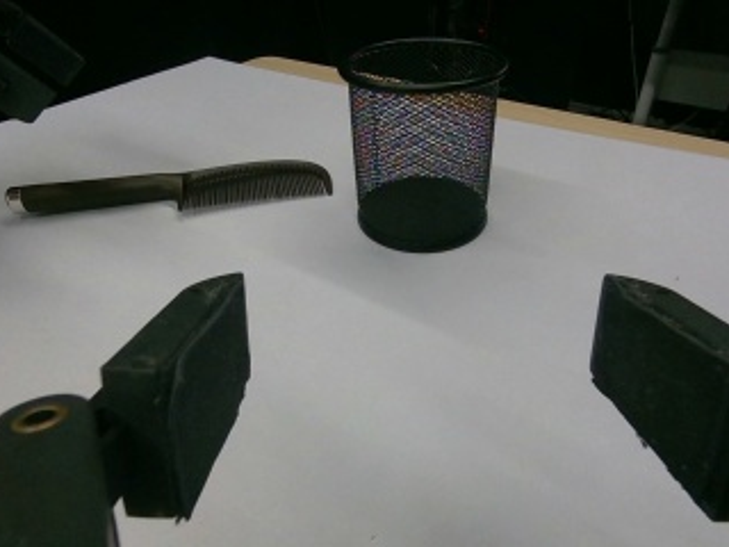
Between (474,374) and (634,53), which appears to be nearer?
(474,374)

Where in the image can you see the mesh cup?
(420,142)

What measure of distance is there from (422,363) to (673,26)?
1.524 meters

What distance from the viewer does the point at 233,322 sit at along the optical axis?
0.088 m

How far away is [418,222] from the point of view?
11.15 inches

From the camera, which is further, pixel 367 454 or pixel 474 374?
pixel 474 374

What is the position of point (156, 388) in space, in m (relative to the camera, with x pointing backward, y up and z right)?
(-0.064, -0.015, -0.027)

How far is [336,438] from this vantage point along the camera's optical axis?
20.3cm

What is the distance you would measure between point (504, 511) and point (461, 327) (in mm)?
92

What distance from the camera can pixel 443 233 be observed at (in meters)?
0.288

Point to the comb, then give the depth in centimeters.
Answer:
(169, 185), 35.3 centimeters

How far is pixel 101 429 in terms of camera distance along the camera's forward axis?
0.066m

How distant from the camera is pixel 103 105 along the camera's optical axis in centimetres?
51.5

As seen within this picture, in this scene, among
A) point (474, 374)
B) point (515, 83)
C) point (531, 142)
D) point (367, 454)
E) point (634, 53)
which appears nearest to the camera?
point (367, 454)

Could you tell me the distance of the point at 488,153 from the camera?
0.279 metres

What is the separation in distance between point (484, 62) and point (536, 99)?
1744mm

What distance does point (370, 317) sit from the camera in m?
0.256

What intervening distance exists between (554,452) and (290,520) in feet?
0.341

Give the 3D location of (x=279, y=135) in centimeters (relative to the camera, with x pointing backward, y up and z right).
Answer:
(-43.7, 12.1, -7.5)
